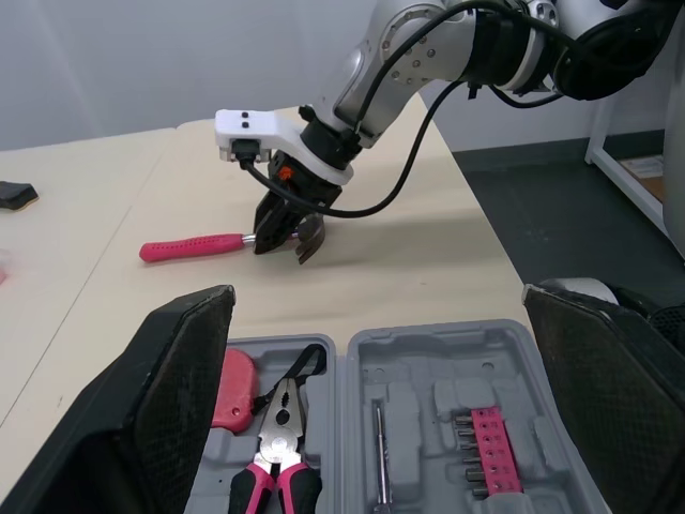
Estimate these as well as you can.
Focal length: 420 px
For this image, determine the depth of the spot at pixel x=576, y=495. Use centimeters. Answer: About 20.5 cm
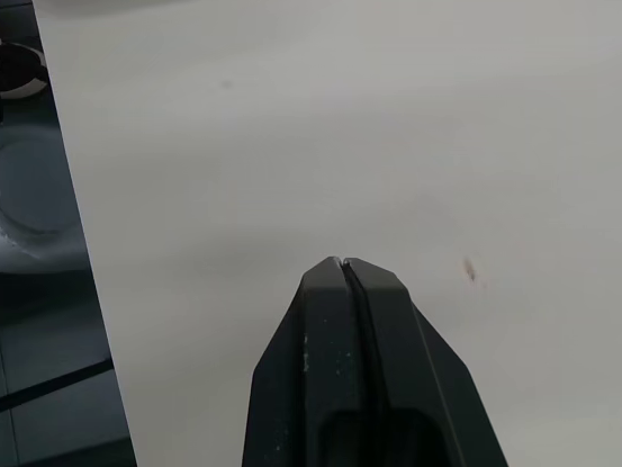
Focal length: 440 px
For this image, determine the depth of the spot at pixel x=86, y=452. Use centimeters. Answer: About 77.6 cm
